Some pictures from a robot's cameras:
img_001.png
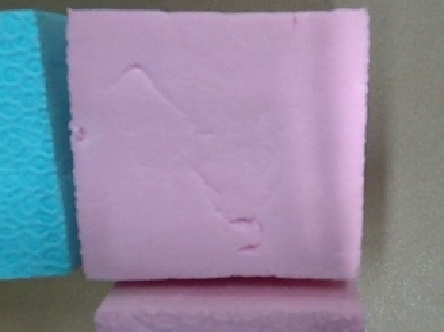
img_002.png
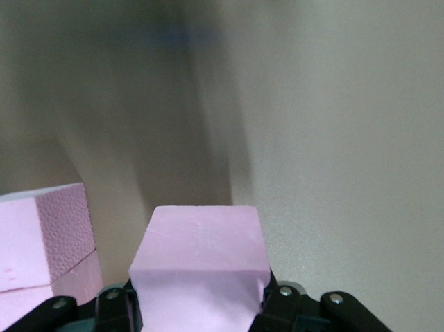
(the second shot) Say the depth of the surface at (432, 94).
8.9 in.
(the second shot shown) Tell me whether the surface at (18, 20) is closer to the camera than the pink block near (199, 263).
Nope.
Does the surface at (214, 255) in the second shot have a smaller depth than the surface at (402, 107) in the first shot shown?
Yep.
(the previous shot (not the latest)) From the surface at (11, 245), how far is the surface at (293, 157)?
2.6 in.
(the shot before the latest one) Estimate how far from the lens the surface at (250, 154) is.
4.4 in.
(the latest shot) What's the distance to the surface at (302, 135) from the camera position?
9.0 in.
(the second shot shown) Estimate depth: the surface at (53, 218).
7.3 in.
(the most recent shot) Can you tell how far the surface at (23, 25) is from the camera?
8.7 in.
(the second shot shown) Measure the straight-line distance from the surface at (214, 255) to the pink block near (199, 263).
0.3 in.
